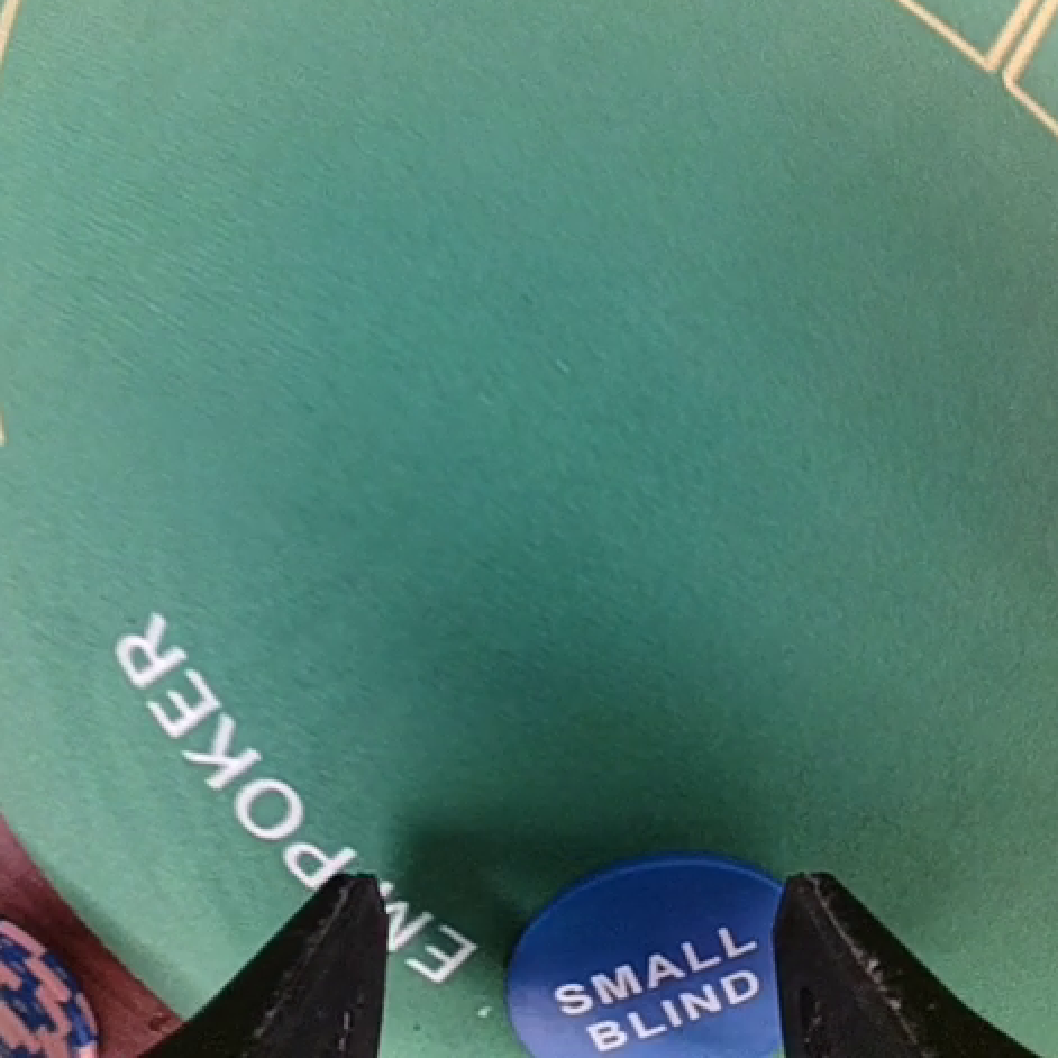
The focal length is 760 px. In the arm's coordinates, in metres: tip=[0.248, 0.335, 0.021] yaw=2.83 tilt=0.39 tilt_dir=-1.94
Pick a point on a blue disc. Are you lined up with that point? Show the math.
Blue disc: at (650, 962)
Spot straight below the gripper: (579, 892)
Gap right in the image ≈ 0.011 m
Gap up in the image ≈ -0.013 m
Image right, in the arm's axes = (cos(yaw), sin(yaw)) = (cos(2.83), sin(2.83)) = (-0.952, 0.307)
Image up, in the arm's axes = (-sin(yaw), cos(yaw)) = (-0.307, -0.952)
Move = gap right * image right + gap up * image up = 0.011 * (-0.952, 0.307) + (-0.013) * (-0.307, -0.952) = (-0.006, 0.016) m
New position = tip + move = (0.248, 0.335) + (-0.006, 0.016) = (0.242, 0.351) m
Length of the move = sqrt((-0.006)^2 + 0.016^2) = 0.017 m
Lined up (within 0.02 m)? 0.017 < 0.02, so yes
